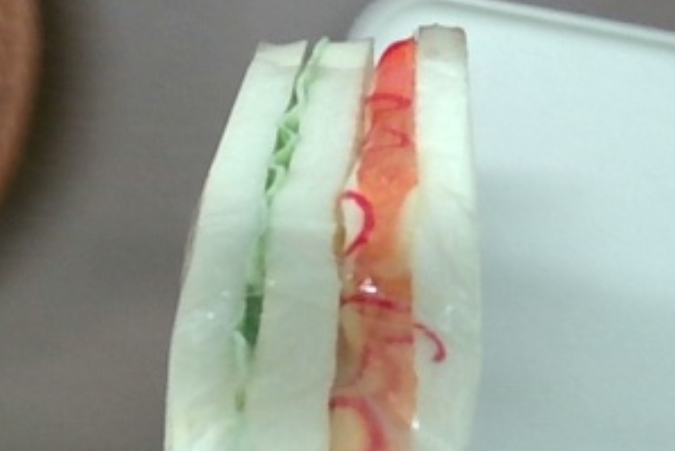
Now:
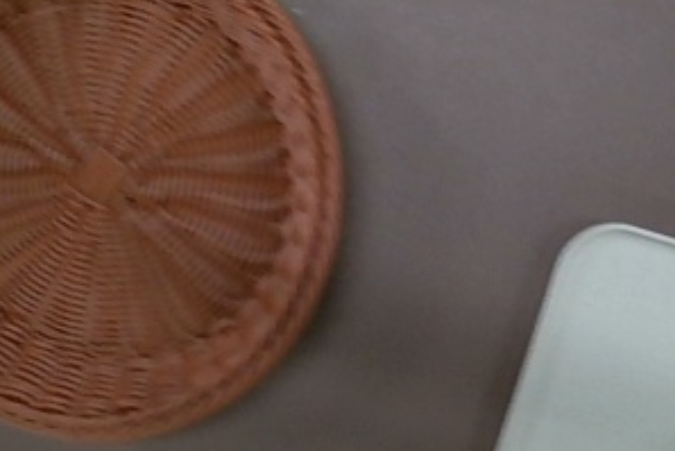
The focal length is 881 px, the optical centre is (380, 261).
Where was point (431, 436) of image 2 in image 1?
hidden
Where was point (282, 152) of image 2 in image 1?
out of view
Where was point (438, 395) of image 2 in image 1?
hidden
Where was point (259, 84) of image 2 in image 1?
out of view
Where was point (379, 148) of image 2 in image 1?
out of view
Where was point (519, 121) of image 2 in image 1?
out of view
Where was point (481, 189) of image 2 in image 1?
out of view
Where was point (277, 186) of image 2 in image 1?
out of view
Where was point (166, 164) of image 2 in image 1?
out of view
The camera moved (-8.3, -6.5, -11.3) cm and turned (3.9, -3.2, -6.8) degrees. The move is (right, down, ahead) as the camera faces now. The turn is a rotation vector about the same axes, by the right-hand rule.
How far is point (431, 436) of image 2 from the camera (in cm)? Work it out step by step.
Match in image 1: hidden, so can't triangulate
Depth ≈ 53.4 cm
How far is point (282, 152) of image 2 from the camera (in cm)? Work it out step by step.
Match in image 1: out of view, so can't triangulate
Depth ≈ 50.5 cm
